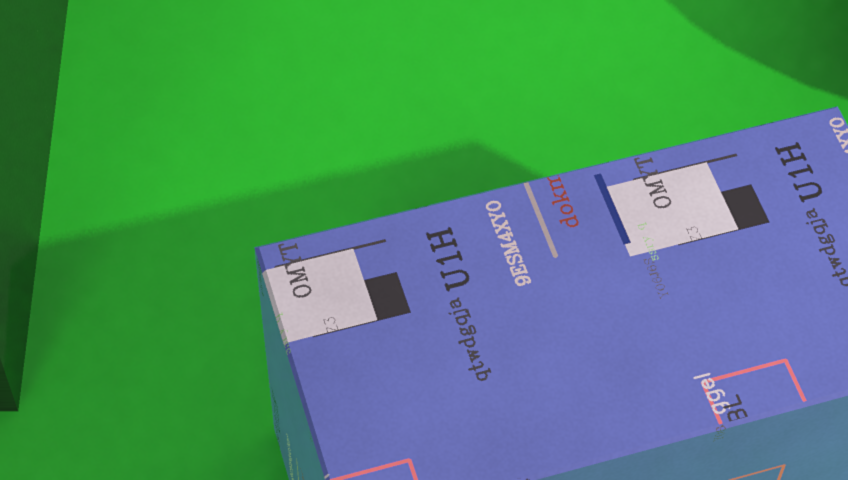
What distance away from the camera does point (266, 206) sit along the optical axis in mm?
468

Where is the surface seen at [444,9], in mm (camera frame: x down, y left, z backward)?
(-61, -5, -503)

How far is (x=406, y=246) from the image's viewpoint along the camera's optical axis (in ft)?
1.215

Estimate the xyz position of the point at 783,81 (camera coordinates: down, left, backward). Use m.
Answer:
(-0.041, -0.092, -0.492)

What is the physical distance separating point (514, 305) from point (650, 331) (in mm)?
26

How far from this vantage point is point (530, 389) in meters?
0.353

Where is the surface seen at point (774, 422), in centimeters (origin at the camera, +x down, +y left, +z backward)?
(3.4, -6.5, -35.4)

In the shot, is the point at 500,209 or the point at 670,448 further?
the point at 500,209

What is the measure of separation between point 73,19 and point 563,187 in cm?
17.6

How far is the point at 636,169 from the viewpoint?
381 mm

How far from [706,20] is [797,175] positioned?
129 millimetres

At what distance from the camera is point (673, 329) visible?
14.21 inches

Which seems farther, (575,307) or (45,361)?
(45,361)

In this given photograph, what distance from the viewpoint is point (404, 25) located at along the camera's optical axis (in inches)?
19.69

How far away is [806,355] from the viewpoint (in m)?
0.358

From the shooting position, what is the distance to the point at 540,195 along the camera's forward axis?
1.239ft

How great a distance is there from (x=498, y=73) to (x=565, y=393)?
0.512 feet

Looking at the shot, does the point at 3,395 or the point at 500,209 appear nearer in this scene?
the point at 500,209

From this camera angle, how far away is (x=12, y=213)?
1.407 feet

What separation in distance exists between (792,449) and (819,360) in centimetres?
2.0

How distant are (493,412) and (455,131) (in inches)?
5.65

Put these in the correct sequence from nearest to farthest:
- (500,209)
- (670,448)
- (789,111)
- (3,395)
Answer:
1. (670,448)
2. (500,209)
3. (3,395)
4. (789,111)

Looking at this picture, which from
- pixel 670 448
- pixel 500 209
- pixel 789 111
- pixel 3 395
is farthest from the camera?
pixel 789 111
